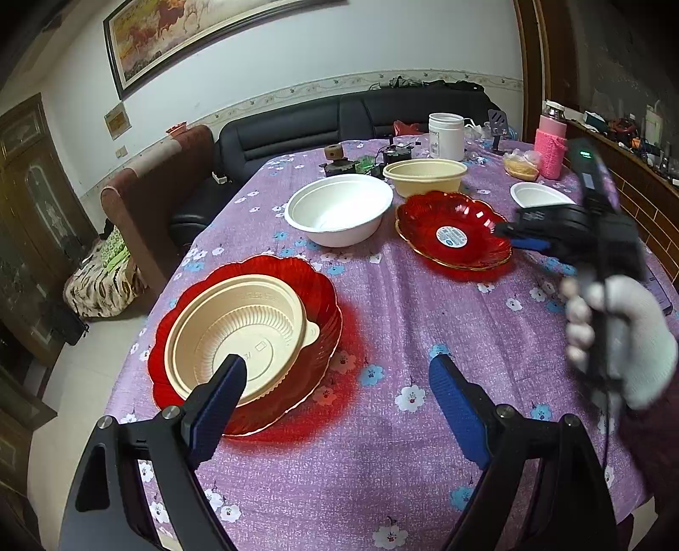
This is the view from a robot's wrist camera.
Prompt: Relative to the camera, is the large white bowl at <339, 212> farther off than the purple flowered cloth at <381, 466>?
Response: yep

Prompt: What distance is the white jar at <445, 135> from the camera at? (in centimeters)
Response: Close to 46.6 cm.

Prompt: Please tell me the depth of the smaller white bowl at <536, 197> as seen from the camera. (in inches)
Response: 12.9 in.

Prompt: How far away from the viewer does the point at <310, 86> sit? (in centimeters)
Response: Approximately 133.9 cm.

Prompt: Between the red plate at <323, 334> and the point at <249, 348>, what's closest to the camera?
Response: The red plate at <323, 334> is closer to the camera.

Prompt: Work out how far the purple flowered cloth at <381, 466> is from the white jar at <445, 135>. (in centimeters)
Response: approx 59.0 cm

